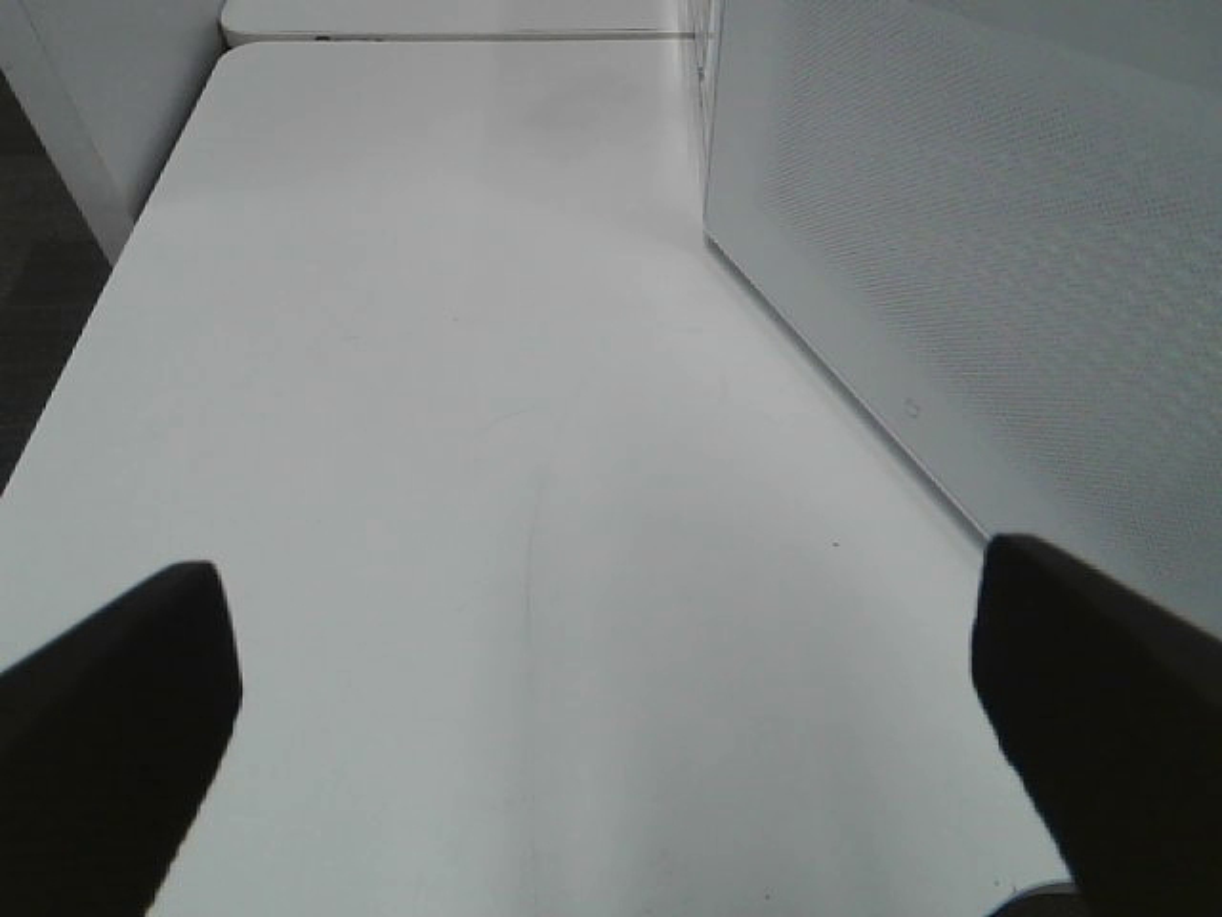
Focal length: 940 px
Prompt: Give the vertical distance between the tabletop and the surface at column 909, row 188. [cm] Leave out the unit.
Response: 12.9

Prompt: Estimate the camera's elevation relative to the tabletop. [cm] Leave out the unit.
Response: 36.1

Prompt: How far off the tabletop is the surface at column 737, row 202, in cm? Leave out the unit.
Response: 4.5

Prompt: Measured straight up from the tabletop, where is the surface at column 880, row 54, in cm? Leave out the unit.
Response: 16.8

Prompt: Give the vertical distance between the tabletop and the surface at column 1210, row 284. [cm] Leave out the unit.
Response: 17.5

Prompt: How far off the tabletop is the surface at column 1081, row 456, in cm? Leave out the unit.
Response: 8.9

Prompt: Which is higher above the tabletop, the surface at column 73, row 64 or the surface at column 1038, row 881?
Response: surface at column 73, row 64

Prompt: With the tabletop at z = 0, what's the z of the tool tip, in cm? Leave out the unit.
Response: 24.7

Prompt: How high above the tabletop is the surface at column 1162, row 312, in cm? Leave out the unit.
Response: 15.7

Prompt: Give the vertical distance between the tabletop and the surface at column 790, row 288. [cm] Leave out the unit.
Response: 2.9

